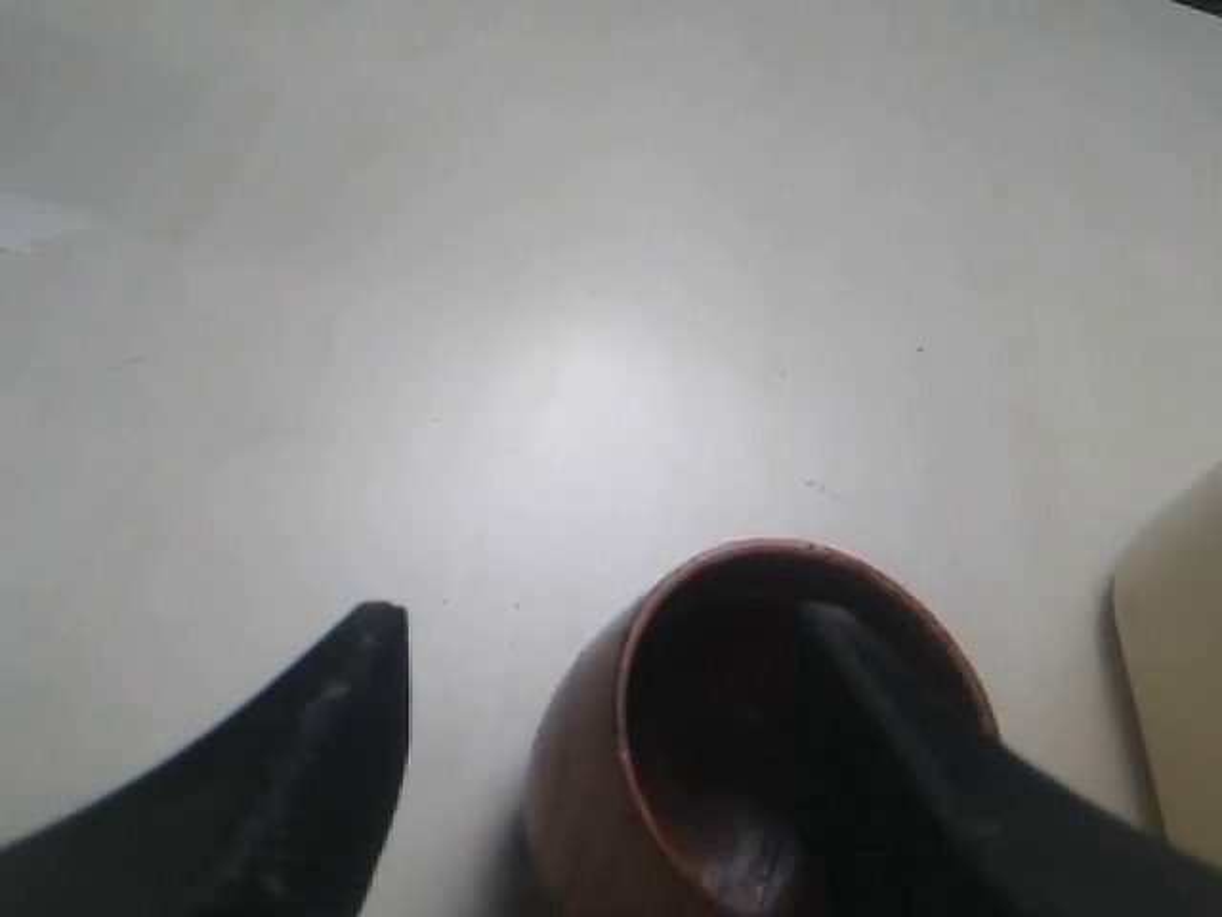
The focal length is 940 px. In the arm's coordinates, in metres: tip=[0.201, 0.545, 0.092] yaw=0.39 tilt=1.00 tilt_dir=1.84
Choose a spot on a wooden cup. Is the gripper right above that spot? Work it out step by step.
Wooden cup: pixel (594, 765)
Going straight down, the gripper lands at: (543, 783)
Gap right in the image ≈ 0.006 m
Gap up in the image ≈ 0.000 m
Image right, in the arm's axes = (cos(yaw), sin(yaw)) = (cos(0.39), sin(0.39)) = (0.925, 0.380)
Image up, in the arm's axes = (-sin(yaw), cos(yaw)) = (-0.380, 0.925)
Move = gap right · image right + gap up · image up = 0.006 · (0.925, 0.380) + 0.000 · (-0.380, 0.925) = (0.006, 0.002) m
Target = tip + move = (0.201, 0.545) + (0.006, 0.002) = (0.207, 0.547) m
Length of the move = √(0.006² + 0.002²) = 0.006 m
Lined up (within 0.02 m)? 0.006 < 0.02, so yes
